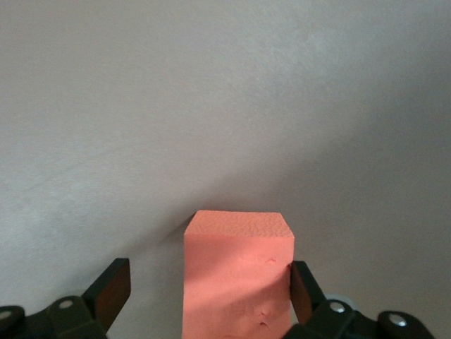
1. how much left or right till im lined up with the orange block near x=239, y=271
1.7cm right
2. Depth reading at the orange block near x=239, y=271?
14.5cm
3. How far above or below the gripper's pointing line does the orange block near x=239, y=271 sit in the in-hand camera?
1.1cm up
